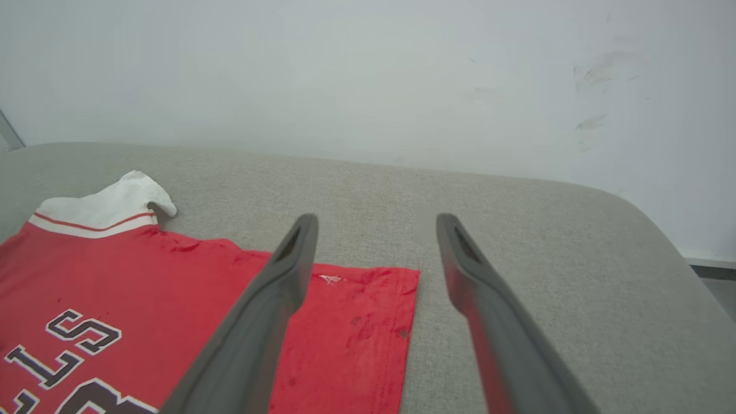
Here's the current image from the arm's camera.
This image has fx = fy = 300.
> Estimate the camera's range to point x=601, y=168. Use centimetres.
57.2 cm
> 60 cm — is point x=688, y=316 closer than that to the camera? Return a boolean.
true
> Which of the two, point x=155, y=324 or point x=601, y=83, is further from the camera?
point x=601, y=83
